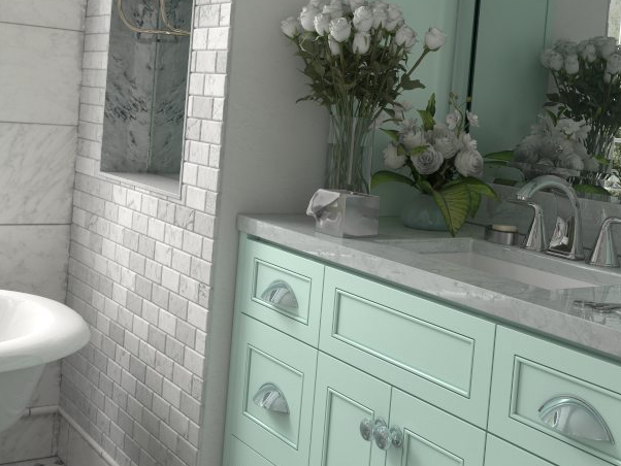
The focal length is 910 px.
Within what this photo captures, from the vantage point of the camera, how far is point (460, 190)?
2.48 m

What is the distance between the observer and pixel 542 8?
259cm

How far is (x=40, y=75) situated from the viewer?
3460 millimetres

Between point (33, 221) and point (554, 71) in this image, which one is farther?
point (33, 221)

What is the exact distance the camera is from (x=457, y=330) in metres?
1.86

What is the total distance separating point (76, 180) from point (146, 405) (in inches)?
40.4

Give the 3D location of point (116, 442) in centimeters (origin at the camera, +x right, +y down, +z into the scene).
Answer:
(-66, 71, 321)

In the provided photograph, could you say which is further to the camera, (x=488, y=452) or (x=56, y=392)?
(x=56, y=392)

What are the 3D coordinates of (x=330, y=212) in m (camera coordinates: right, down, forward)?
(0.05, -0.05, 2.35)

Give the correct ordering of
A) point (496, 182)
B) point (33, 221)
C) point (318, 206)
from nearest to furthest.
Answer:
point (318, 206), point (496, 182), point (33, 221)

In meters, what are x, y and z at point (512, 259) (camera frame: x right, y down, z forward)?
(0.53, 0.07, 2.39)

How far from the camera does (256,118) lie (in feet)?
8.57

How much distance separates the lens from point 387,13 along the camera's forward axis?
2377mm

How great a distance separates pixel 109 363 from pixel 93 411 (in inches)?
9.7

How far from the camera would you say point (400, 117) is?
2.67 m

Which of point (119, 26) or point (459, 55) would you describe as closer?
point (459, 55)

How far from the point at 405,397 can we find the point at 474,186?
31.7 inches

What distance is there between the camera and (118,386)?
3205 millimetres

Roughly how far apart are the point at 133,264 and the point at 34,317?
348 mm

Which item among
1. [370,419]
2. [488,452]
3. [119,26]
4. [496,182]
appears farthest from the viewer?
[119,26]

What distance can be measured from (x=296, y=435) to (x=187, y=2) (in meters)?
1.59

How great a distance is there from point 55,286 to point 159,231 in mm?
907

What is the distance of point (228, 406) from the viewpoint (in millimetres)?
2701
